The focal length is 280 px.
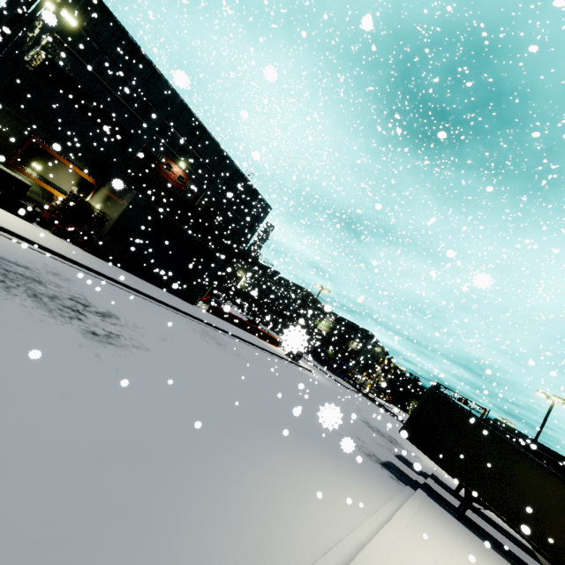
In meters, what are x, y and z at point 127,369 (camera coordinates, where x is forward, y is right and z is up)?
(7.25, -3.97, -2.23)

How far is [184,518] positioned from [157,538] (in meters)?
0.59

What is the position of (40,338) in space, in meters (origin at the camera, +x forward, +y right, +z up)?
(6.14, -5.27, -1.22)

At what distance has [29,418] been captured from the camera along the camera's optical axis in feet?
13.4

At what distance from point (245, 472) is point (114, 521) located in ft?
10.5

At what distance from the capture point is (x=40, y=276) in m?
9.63

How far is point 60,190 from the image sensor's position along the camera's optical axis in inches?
874

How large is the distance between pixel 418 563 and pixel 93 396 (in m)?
7.92

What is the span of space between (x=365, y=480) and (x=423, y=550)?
3180 mm

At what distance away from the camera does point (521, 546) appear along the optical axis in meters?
14.5

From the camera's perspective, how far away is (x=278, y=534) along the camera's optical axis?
195 inches

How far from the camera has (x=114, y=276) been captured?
15680 mm

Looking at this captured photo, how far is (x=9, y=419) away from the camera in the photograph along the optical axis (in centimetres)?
387

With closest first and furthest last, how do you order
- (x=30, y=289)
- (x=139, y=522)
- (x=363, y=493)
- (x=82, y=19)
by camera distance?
(x=139, y=522)
(x=30, y=289)
(x=363, y=493)
(x=82, y=19)

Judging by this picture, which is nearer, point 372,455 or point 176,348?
point 176,348

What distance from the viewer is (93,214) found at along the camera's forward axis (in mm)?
20422

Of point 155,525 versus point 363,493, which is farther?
point 363,493

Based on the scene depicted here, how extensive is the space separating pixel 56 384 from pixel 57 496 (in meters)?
2.39

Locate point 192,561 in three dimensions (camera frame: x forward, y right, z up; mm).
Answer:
(3566, -1142, -3516)

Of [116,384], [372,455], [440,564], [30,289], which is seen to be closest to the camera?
[116,384]

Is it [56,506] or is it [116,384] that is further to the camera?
[116,384]

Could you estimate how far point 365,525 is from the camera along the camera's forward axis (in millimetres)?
6957

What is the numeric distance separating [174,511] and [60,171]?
86.2 ft
